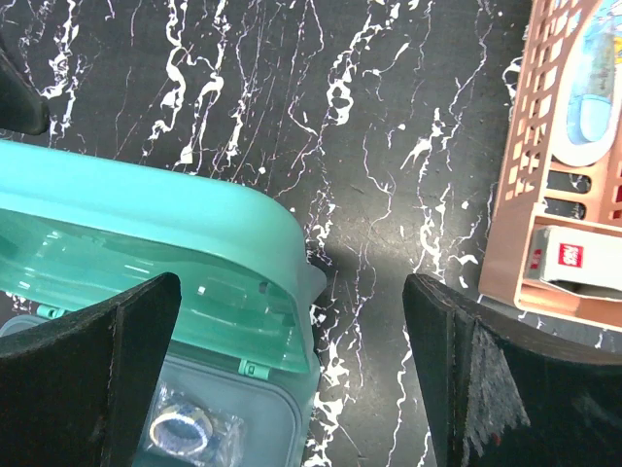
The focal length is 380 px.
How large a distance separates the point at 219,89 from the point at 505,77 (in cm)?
26.9

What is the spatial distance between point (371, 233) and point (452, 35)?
19.6 centimetres

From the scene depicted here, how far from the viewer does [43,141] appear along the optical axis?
40.7 centimetres

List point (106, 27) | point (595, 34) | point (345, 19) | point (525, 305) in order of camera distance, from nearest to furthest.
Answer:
1. point (525, 305)
2. point (595, 34)
3. point (345, 19)
4. point (106, 27)

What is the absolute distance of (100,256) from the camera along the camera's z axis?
0.238 m

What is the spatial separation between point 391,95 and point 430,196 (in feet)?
0.328

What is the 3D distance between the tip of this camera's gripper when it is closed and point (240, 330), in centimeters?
10.5

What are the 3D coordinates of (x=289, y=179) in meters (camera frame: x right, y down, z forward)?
(-0.021, -0.055, 0.364)

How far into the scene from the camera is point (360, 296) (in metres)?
0.349

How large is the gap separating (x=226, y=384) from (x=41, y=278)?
133 mm

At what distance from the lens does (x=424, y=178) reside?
1.132 feet

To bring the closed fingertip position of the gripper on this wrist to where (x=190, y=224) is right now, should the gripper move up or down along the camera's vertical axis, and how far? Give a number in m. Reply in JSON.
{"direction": "up", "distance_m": 0.020}

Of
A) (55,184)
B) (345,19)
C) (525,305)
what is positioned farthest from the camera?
(345,19)

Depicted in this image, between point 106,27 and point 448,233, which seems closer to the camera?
point 448,233

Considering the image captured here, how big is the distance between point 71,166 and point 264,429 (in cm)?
20.3

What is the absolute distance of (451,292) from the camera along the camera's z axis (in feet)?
0.388

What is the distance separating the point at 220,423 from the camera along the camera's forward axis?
0.250 metres

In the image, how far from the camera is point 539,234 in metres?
0.234

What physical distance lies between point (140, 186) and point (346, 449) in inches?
12.84

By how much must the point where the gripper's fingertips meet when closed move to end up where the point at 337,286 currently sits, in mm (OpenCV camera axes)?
(32, 29, 203)

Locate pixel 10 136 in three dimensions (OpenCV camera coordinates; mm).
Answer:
(-330, -110, 414)

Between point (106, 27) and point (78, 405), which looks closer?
point (78, 405)

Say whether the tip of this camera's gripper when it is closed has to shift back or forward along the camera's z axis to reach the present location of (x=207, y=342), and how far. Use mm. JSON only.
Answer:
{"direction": "forward", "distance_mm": 84}

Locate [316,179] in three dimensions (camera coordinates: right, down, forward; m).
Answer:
(0.004, -0.054, 0.360)

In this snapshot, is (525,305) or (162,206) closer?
(162,206)

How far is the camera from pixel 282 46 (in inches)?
14.63

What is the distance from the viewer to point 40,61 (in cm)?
41.2
